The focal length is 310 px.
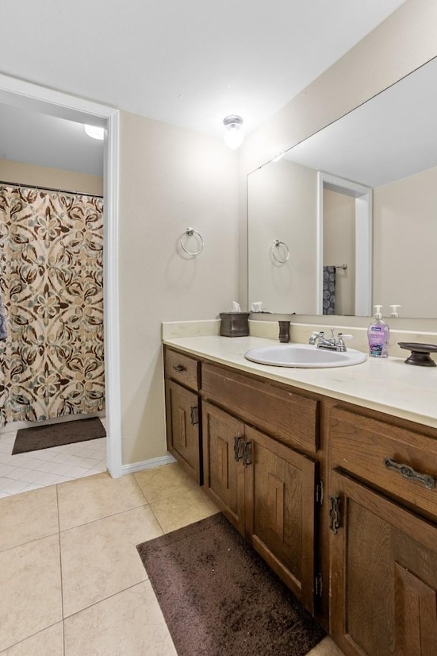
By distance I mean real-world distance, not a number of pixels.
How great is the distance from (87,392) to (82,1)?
105 inches

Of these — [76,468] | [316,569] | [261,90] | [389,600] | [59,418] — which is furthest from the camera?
[59,418]

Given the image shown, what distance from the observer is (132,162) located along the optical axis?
6.12 feet

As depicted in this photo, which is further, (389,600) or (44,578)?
(44,578)

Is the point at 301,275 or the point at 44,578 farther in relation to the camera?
the point at 301,275

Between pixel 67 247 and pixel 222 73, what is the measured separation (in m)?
1.93

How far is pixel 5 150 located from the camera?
257 cm

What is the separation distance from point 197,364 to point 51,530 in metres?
1.02

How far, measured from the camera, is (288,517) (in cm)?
106

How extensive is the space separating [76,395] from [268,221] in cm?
225

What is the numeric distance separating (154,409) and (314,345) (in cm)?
112

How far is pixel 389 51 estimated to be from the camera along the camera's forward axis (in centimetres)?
123

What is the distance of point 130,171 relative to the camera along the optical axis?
1.86m

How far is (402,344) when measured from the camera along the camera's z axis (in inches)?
47.9

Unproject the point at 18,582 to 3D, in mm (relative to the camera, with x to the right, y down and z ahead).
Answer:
(-760, 957, 1246)

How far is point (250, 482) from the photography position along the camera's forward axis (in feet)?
4.09

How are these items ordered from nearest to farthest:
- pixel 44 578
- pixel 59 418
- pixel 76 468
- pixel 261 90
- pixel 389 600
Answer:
pixel 389 600, pixel 44 578, pixel 261 90, pixel 76 468, pixel 59 418

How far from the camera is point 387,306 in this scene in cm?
137

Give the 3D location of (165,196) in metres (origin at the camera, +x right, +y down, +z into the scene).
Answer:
(-0.35, -0.86, 1.98)

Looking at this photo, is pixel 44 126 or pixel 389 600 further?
pixel 44 126

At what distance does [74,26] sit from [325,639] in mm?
2464

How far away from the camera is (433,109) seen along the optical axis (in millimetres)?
1154

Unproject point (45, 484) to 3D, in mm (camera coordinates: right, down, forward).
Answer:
(-1026, 918, 1907)
